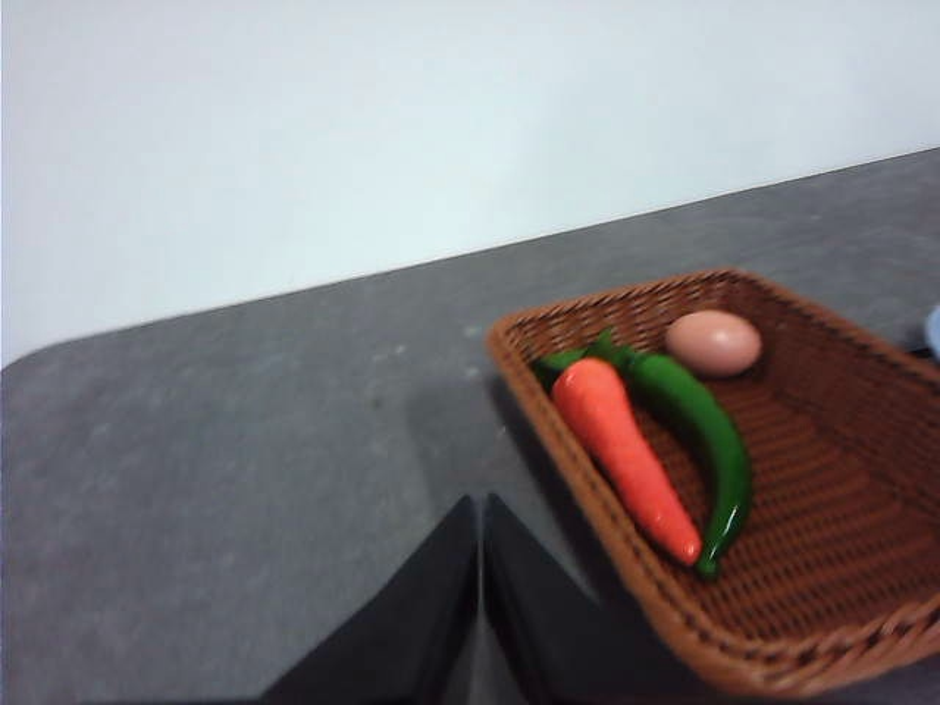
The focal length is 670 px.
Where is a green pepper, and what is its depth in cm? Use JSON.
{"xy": [704, 435], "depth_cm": 35.2}
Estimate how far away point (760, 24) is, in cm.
77.4
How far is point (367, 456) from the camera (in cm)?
44.3
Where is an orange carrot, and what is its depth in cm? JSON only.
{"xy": [626, 447], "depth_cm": 34.3}
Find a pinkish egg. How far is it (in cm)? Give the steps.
Pixel: (713, 341)
Opposite edges: (713, 310), (713, 376)
Size in pixels = 376 − 310 = 66 px
Physical size ≈ 4.4 cm
Depth = focal length × physical size / size in pixels = 670 × 4.4 / 66 = 44.7 cm
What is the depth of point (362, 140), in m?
0.700
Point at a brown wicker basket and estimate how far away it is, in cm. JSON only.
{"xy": [823, 485], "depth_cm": 34.5}
